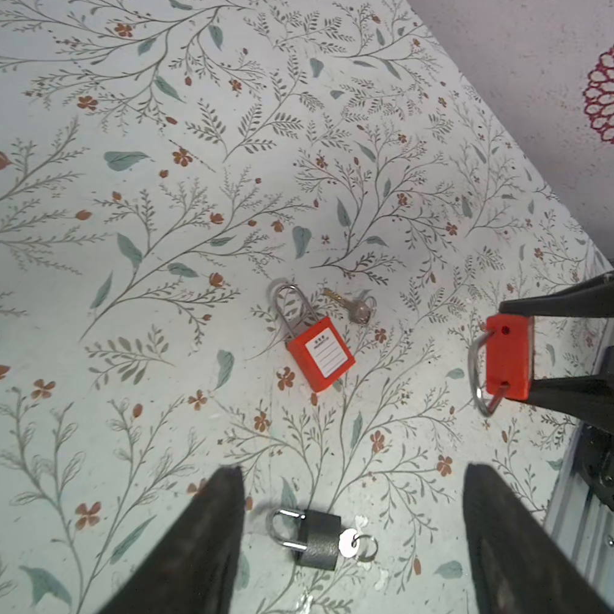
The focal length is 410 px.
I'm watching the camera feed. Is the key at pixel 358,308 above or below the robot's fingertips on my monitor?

Above.

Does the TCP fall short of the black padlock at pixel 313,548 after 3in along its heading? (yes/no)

Yes.

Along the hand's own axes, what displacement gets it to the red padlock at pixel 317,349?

1.0in to the left; 5.1in down; 8.1in forward.

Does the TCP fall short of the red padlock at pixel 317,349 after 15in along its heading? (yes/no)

No.

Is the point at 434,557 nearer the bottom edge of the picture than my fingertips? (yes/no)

Yes.

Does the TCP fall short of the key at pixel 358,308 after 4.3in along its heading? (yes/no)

Yes.

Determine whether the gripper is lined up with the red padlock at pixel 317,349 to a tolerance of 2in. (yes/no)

No.

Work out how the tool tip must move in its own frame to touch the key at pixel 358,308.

0.3in to the right; 5.2in down; 10.4in forward.

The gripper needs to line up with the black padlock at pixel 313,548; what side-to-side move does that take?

1.0in to the left.

